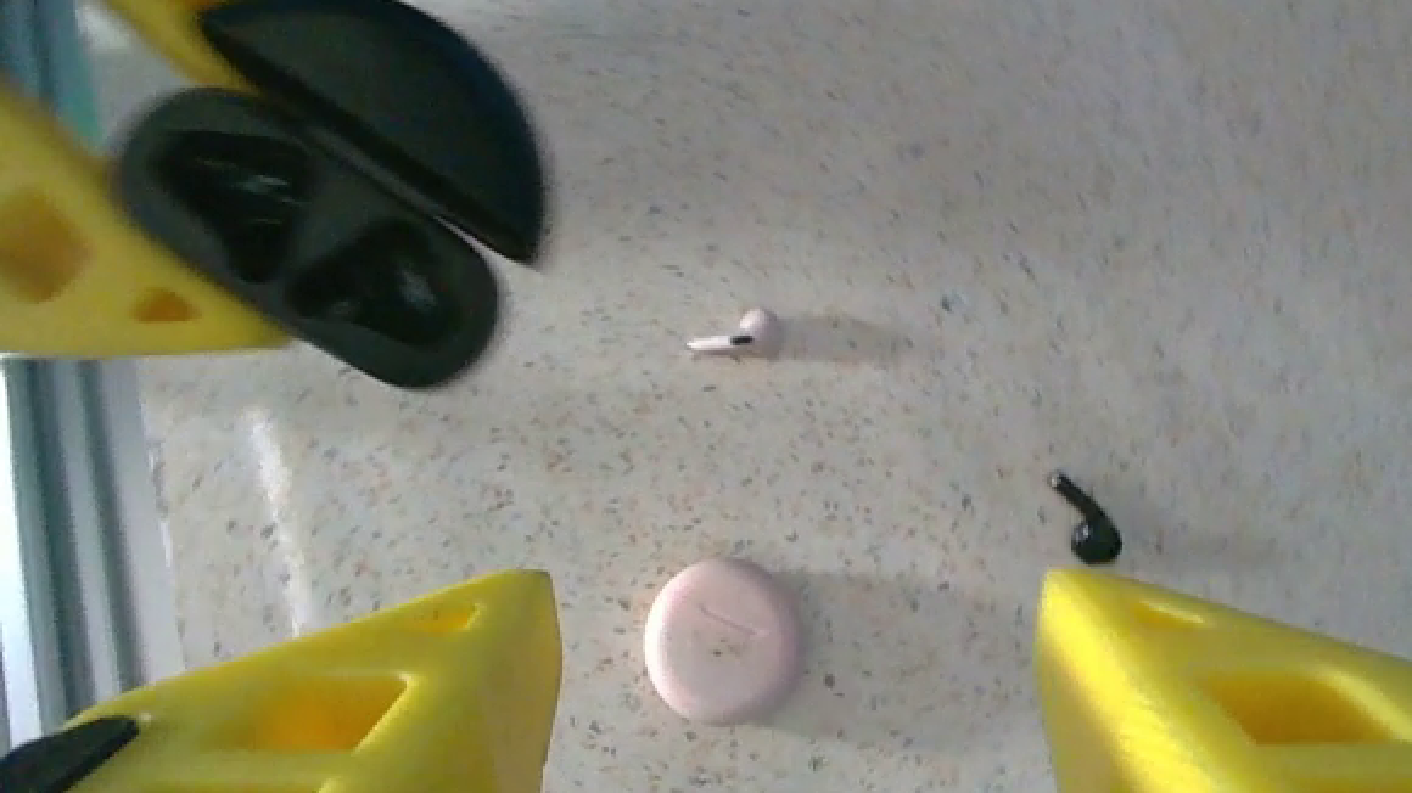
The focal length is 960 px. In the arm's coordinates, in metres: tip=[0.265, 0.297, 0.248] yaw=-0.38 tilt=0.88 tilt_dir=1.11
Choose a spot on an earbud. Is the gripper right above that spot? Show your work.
Earbud: at (1096, 538)
Spot straight below the gripper: (730, 663)
Error right in the picture: about 0.122 m
Error up in the picture: about 0.038 m
Picture right, in the arm's axes = (cos(yaw), sin(yaw)) = (cos(-0.38), sin(-0.38)) = (0.929, -0.371)
Picture up, in the arm's axes = (-sin(yaw), cos(yaw)) = (0.371, 0.929)
Move = error right * picture right + error up * picture up = 0.122 * (0.929, -0.371) + 0.038 * (0.371, 0.929) = (0.127, -0.010) m
Target = tip + move = (0.265, 0.297) + (0.127, -0.010) = (0.392, 0.287) m
Distance to move = sqrt(0.127^2 + (-0.010)^2) = 0.127 m
Lined up (within 0.02 m)? 0.127 >= 0.02, so no
